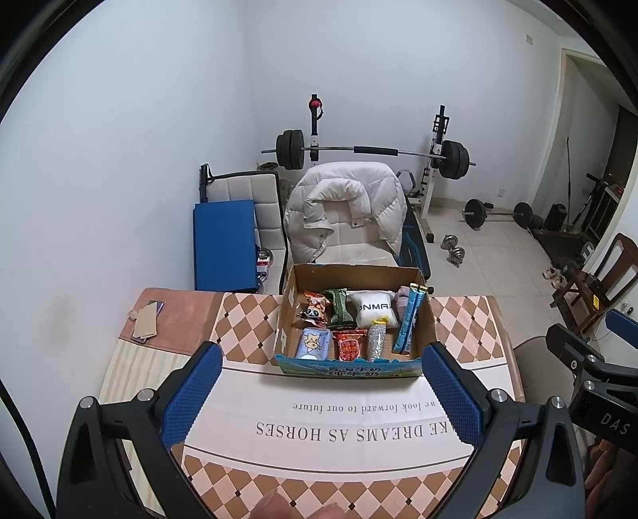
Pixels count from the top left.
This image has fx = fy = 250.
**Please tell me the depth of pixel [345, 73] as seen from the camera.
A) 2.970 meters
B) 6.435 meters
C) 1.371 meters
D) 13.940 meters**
C

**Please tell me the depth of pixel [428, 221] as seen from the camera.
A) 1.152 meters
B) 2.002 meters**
B

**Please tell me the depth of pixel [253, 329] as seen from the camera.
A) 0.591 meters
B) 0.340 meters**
A

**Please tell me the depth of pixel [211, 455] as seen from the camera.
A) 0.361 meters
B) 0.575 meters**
A

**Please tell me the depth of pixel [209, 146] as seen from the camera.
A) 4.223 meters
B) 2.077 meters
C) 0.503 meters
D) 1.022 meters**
D

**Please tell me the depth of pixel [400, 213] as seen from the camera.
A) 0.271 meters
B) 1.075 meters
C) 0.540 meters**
B

